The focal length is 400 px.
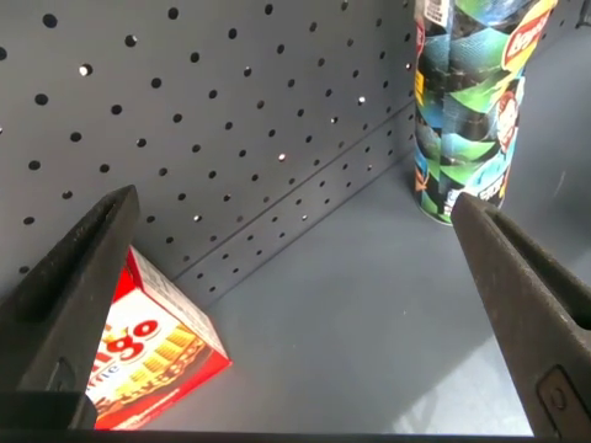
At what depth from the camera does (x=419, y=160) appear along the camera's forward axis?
0.336 m

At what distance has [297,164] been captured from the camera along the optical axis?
1.019 ft

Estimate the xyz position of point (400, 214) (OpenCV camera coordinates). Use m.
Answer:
(0.096, -0.006, 0.377)

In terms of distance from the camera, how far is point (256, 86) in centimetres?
24.8

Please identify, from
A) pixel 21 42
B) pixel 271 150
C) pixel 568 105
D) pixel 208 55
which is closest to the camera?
pixel 21 42

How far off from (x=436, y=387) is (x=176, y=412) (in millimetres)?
197

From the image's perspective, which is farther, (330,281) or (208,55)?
(330,281)

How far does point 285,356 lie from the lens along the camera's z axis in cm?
32.7

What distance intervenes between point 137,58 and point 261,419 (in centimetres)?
26.4

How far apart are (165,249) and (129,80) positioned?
0.124 meters

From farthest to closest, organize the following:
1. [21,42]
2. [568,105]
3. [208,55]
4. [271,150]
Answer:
[568,105], [271,150], [208,55], [21,42]

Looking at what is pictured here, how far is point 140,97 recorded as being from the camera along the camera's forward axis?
0.683 ft

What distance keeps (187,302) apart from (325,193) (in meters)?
0.147

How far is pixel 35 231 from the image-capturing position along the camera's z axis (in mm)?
216

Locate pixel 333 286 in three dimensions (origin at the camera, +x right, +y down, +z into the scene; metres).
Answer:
(0.032, 0.057, 0.353)

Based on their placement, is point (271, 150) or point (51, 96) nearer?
point (51, 96)

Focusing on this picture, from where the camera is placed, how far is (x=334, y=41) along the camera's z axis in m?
0.262

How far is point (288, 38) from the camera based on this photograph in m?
0.241

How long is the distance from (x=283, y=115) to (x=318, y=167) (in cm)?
6.6

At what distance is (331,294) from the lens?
35.0 cm

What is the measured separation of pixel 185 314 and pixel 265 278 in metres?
0.102

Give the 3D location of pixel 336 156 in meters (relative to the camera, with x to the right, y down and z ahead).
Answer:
(0.033, -0.052, 0.333)

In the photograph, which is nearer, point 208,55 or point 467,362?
point 208,55
